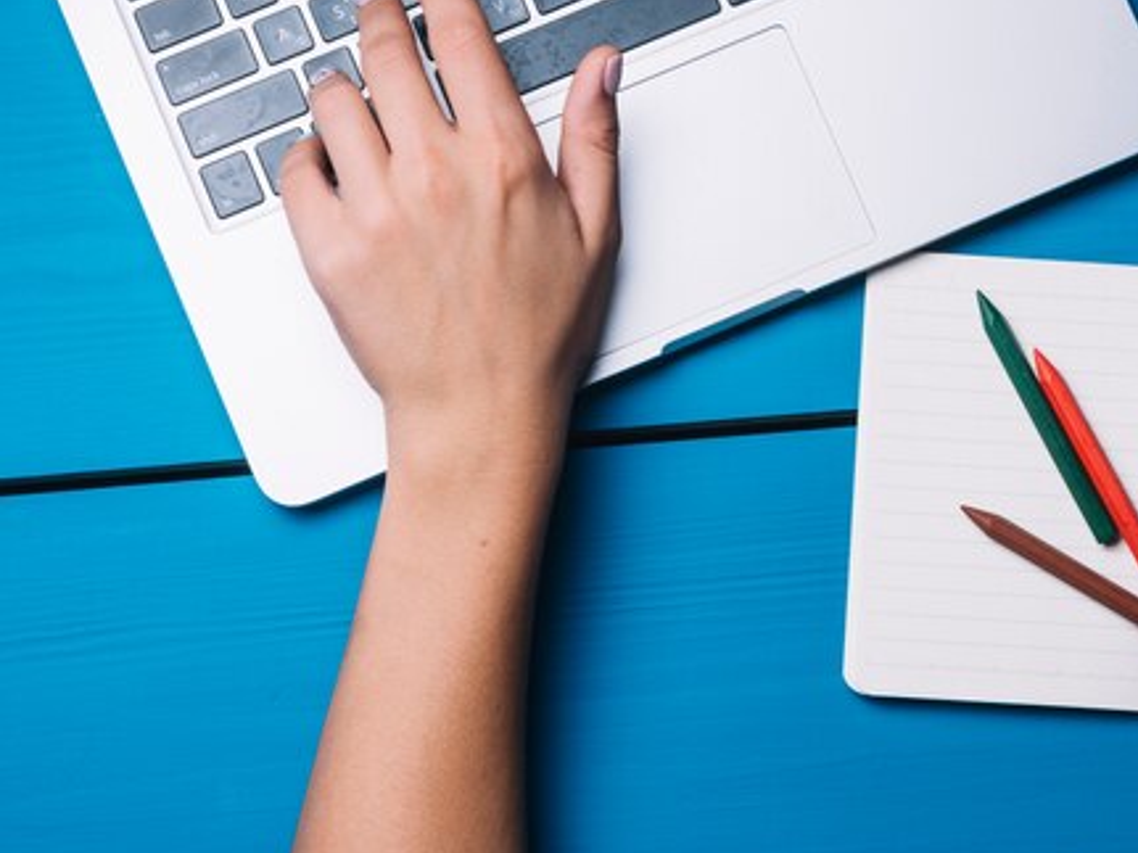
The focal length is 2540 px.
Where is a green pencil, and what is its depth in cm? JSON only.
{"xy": [1046, 421], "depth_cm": 81.8}
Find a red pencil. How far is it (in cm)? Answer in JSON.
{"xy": [1104, 479], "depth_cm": 81.7}
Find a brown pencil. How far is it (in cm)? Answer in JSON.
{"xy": [1091, 584], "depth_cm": 81.0}
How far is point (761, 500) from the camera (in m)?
0.825
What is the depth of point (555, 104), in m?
0.801
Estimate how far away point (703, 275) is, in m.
0.802
